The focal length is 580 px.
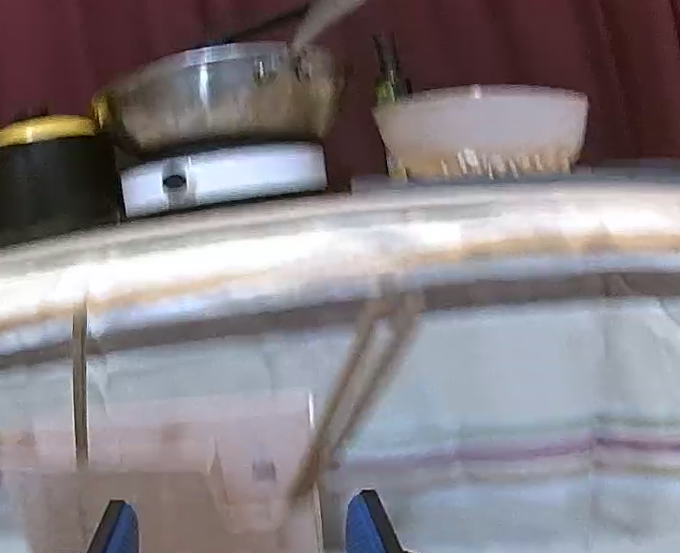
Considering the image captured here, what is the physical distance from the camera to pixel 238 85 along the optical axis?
0.558 m

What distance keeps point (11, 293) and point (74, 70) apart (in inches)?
26.53

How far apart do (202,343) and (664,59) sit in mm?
792

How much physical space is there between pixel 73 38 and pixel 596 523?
116.1cm

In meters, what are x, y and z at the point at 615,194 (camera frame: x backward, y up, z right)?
(-0.486, 0.084, 0.257)

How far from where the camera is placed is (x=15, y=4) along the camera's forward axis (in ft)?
3.103

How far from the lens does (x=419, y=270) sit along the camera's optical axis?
44.6cm

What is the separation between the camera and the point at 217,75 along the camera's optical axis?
21.61 inches

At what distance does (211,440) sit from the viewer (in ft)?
1.066

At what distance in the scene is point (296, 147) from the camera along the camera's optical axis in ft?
2.076

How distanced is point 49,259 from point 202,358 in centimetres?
23.9

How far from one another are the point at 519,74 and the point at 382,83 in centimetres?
26.8

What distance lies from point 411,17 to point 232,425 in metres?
0.832

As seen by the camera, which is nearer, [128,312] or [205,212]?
[128,312]

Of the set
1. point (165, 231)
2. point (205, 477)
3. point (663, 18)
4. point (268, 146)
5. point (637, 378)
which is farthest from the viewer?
point (663, 18)

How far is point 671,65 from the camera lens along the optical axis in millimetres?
737

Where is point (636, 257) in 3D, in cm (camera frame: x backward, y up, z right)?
(-42.3, 2.4, 24.3)

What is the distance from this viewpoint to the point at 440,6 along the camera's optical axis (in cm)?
91.7

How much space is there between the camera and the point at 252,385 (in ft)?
1.560

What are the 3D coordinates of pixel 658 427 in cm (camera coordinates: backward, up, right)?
(-42.5, -11.4, 27.9)

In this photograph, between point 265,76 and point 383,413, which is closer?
point 383,413

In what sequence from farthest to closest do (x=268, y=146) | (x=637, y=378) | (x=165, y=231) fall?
(x=268, y=146), (x=165, y=231), (x=637, y=378)

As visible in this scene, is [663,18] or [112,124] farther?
[663,18]
